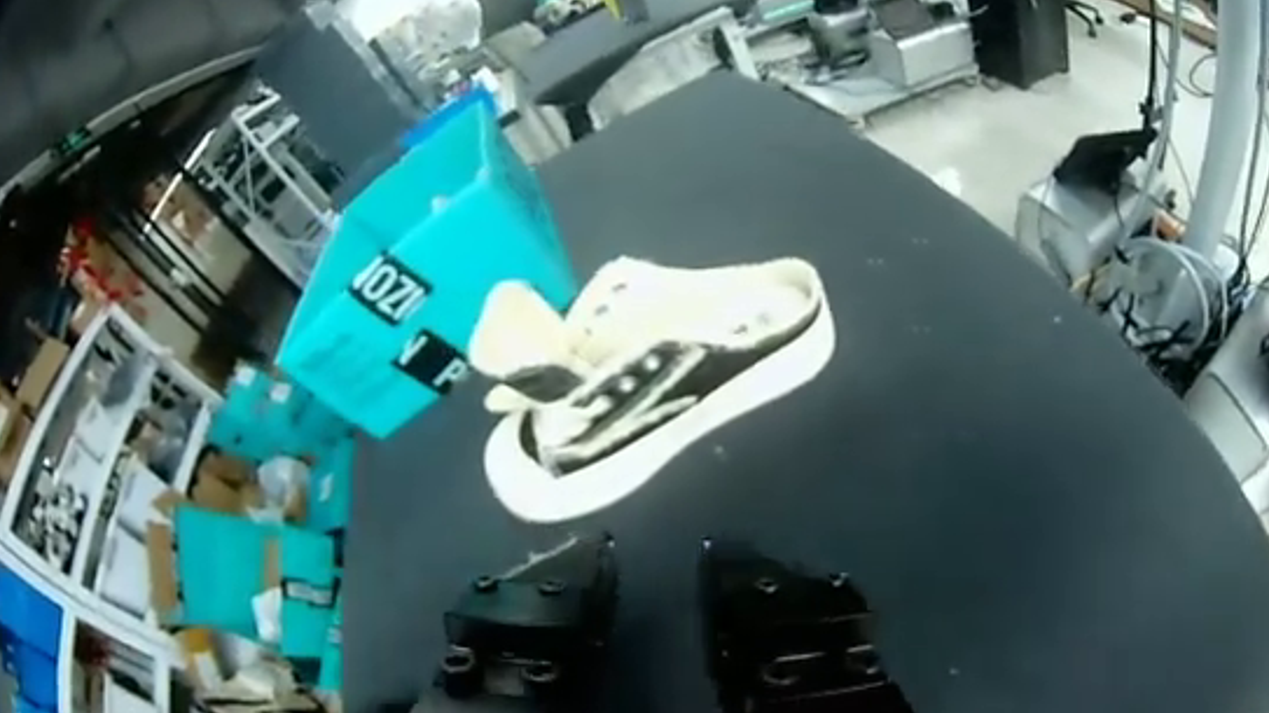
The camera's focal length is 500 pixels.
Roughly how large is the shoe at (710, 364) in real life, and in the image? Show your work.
Physical size ≈ 23.4 cm
Edge pixels: (490, 411), (834, 339)
Size in pixels = √((834 - 490)² + (411 - 339)²) = 351 px
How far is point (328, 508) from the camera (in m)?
1.403
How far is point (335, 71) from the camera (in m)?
1.222
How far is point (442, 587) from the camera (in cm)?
34.2
